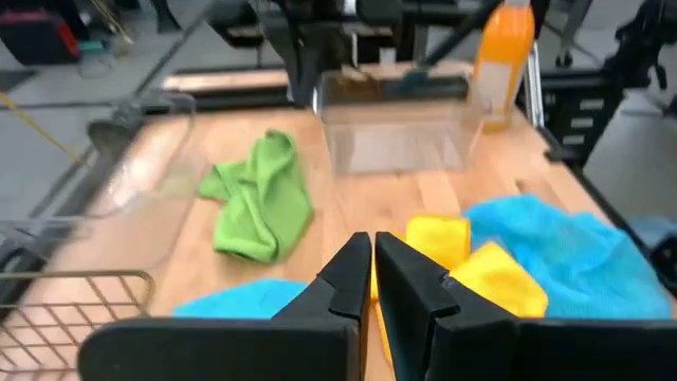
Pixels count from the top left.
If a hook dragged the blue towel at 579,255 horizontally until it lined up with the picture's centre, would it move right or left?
left

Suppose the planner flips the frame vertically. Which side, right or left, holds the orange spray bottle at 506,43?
right

